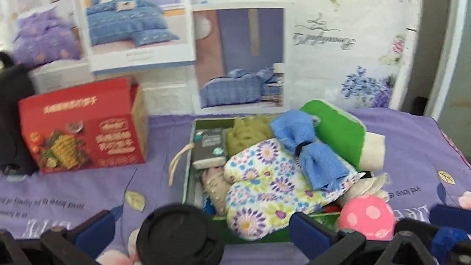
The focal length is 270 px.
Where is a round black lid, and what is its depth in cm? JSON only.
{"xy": [178, 244], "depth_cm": 23.1}
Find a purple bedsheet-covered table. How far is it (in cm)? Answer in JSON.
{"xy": [52, 194], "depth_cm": 43.4}
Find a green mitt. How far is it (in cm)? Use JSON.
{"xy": [336, 132], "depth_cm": 35.9}
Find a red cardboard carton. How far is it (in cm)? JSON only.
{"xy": [81, 128], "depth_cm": 43.5}
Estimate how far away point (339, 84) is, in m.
0.516
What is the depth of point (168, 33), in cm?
44.6
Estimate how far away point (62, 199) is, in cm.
42.4
